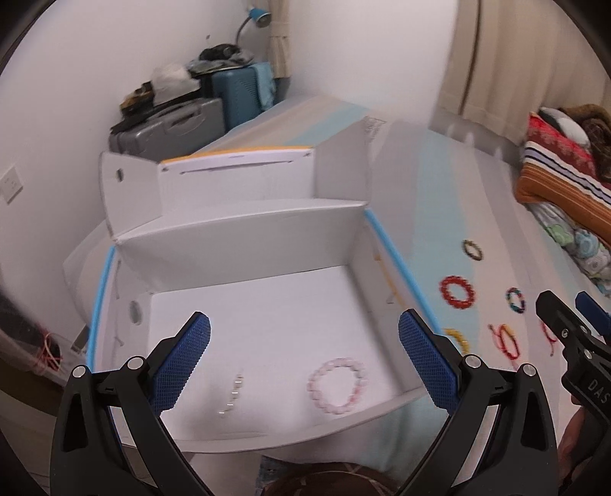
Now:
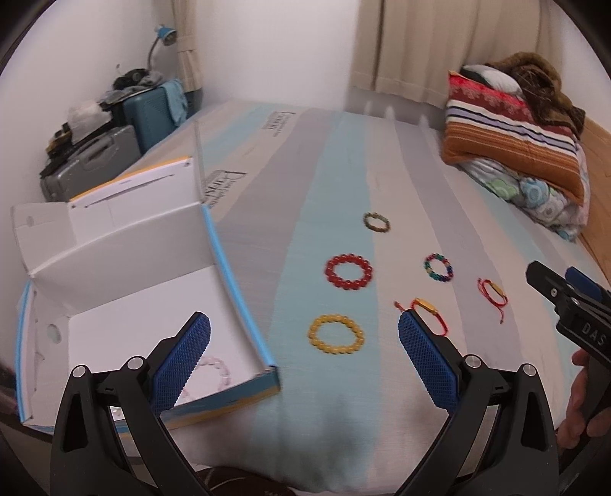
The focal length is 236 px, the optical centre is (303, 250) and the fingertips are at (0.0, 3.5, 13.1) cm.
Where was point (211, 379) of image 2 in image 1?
[346, 382]
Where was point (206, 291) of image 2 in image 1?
[337, 292]
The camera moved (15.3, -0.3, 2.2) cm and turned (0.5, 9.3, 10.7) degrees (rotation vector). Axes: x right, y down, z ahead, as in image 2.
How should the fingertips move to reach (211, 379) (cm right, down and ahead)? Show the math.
In image 1: (346, 382)
Lens distortion: too large to triangulate
Depth ≈ 23.8 cm
Right of the camera ≈ -11.1 cm
Down from the camera ≈ 15.6 cm
From the fingertips = (right, down, depth) - fingertips = (-11.1, 15.6, 23.8) - (0.0, 3.5, 13.1) = (-11.1, 12.1, 10.7) cm
Between the fingers? no
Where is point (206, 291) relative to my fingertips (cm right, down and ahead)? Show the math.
In image 1: (337, 292)
Lens distortion: too large to triangulate
Depth ≈ 32.7 cm
Right of the camera ≈ -14.6 cm
Down from the camera ≈ 6.1 cm
From the fingertips = (right, down, depth) - fingertips = (-14.6, 6.1, 32.7) - (0.0, 3.5, 13.1) = (-14.6, 2.6, 19.6) cm
Between the fingers? no
